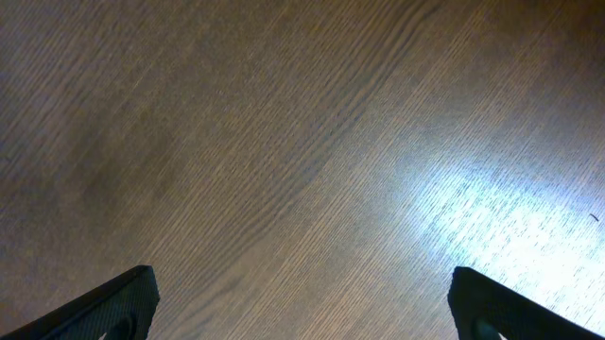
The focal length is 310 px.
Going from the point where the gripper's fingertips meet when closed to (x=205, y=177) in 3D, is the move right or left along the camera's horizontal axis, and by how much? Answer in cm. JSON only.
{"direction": "left", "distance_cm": 7.2}

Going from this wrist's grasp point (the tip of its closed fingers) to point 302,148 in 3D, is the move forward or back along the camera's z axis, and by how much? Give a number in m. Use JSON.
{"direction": "forward", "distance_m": 0.145}

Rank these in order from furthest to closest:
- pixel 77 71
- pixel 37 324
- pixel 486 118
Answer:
pixel 486 118
pixel 77 71
pixel 37 324

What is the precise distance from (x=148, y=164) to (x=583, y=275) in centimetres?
37.8

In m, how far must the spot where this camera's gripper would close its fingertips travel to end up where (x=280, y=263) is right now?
0.15

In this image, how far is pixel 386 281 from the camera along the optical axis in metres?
0.25

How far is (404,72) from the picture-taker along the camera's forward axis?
244 millimetres

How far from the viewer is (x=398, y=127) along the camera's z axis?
0.25m

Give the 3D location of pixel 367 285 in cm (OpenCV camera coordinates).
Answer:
(5.5, 9.5, 25.0)

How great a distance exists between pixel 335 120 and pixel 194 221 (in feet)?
0.44

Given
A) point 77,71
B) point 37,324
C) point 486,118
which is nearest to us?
point 37,324

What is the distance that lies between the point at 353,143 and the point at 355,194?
41mm

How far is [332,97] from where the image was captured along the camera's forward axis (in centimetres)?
24.0

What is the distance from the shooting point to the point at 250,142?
0.24 metres

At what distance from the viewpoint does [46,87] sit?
22.1cm

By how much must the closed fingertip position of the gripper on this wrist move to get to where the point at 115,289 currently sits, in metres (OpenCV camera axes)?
(-0.046, -0.005, -0.019)

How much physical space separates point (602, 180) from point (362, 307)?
0.24 meters

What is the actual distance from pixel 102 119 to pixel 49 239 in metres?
0.10

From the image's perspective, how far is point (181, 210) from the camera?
234 millimetres

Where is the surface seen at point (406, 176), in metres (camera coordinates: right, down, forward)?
(0.086, 0.006, 0.248)

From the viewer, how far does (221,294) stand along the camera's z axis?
0.787 feet

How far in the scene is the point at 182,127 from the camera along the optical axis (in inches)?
9.10

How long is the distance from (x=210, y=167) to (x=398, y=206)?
15.2cm

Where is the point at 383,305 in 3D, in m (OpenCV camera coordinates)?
(0.069, 0.113, 0.252)

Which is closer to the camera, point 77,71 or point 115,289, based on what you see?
point 115,289

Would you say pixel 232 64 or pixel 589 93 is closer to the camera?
pixel 232 64
